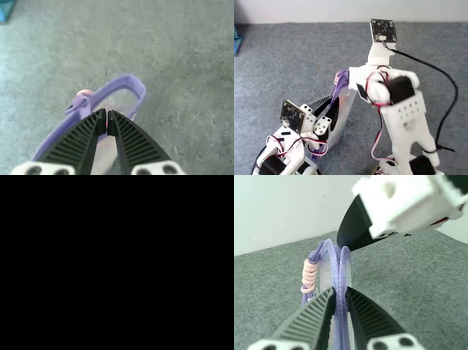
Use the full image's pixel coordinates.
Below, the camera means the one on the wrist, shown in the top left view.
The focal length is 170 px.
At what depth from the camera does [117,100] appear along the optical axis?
32.5 cm

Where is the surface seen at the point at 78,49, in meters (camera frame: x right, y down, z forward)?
(-0.084, -0.083, 0.377)

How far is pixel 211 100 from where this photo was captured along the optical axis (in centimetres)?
28.1

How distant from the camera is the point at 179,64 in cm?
30.6

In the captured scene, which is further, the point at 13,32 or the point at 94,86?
the point at 13,32

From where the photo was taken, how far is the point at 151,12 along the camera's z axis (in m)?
0.34

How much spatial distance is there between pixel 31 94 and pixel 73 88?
0.360ft

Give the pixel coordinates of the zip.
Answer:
[133,86]

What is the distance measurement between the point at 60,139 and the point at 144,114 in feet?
0.76

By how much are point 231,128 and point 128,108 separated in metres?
0.17

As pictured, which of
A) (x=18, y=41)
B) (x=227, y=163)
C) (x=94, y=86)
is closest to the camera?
(x=227, y=163)

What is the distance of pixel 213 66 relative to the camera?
0.948ft

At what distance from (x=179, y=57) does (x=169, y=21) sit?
2.97 inches

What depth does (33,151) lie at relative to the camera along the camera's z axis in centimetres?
34.5

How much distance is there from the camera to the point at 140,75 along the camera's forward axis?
1.063 feet

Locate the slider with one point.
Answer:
(77,104)

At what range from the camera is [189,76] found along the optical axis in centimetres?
29.8

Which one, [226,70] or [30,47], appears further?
[30,47]

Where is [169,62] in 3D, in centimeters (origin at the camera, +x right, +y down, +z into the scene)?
(10.2, -4.4, 31.2)
